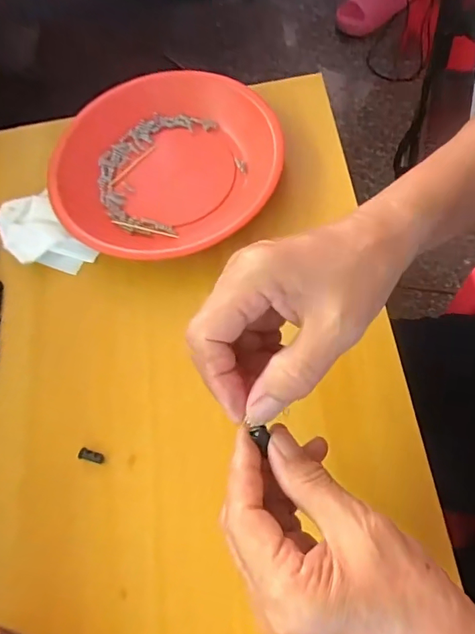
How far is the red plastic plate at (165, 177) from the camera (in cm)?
41.7
